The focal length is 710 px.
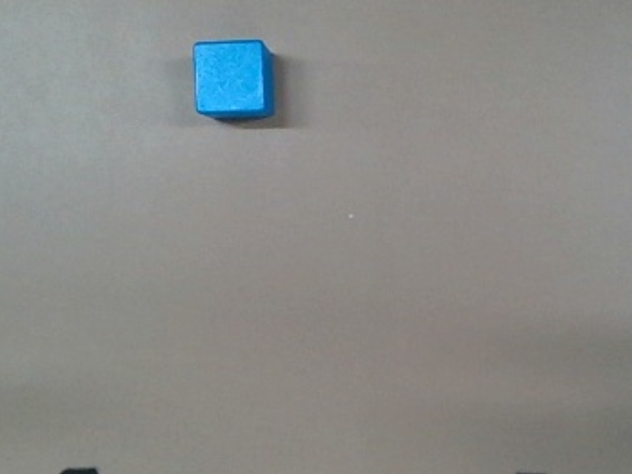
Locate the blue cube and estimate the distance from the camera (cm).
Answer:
(233, 80), 49.1 cm

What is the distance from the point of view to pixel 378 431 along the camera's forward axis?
560 mm

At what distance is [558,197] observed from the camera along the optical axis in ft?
1.742

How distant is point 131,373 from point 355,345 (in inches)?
7.08

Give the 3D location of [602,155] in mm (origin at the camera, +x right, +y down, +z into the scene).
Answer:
(220, -63, 525)

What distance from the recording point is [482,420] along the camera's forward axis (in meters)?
0.552

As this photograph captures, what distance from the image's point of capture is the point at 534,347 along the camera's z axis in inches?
21.40

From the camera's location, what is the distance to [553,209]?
20.95 inches

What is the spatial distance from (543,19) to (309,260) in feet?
0.841

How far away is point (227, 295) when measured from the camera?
0.559 meters

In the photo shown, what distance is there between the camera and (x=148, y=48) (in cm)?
54.5

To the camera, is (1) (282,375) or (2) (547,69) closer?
(2) (547,69)

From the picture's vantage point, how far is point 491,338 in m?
0.545

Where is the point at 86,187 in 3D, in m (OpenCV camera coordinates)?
(-0.178, -0.038, 0.559)

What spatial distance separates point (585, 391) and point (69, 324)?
1.355ft

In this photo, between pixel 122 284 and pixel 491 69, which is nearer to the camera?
pixel 491 69

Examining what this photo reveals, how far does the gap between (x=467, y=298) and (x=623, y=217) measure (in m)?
0.136
